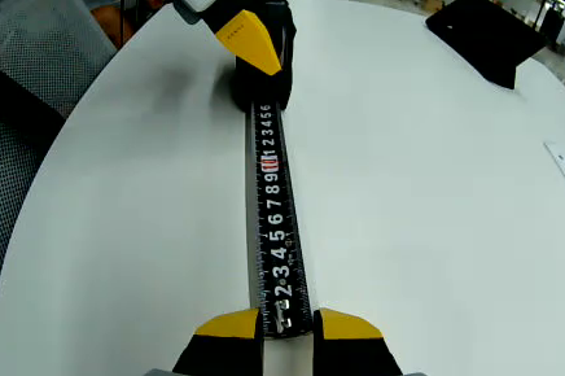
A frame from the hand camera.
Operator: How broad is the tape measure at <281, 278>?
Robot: 0.9 inches
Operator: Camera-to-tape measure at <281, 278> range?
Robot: 4.7 inches
